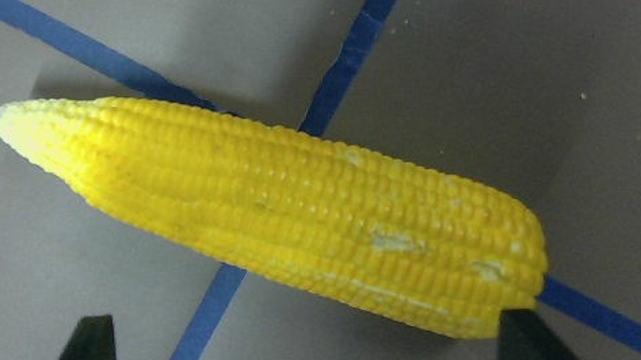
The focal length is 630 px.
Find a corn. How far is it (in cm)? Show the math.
Location: (277, 206)
Edges: (249, 270), (291, 130)
Span in the image = √((291 − 249)² + (270 − 130)²) = 146 px
True span ≈ 4.7 cm
Depth = focal length × true span / span in the image = 630 × 4.7 / 146 = 20.3 cm
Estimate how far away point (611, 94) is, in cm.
22.8
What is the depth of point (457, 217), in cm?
19.5
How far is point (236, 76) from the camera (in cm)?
23.2
